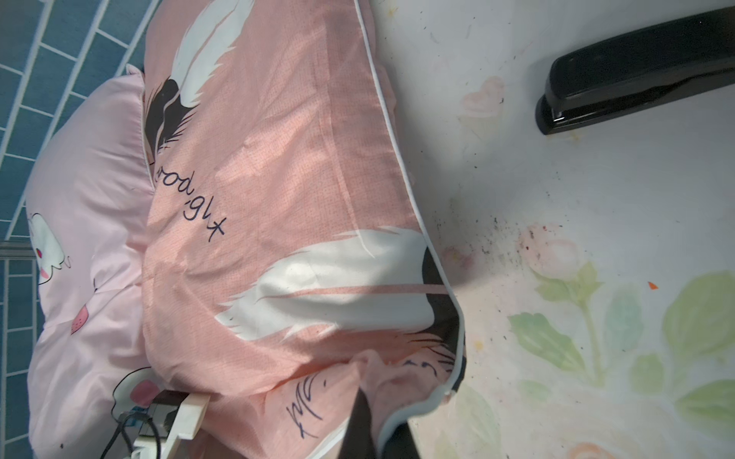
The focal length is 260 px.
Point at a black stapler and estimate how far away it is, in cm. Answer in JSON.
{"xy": [670, 61], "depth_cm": 14.3}
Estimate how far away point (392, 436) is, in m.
0.07
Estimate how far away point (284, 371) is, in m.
0.20
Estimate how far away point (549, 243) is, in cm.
19.7
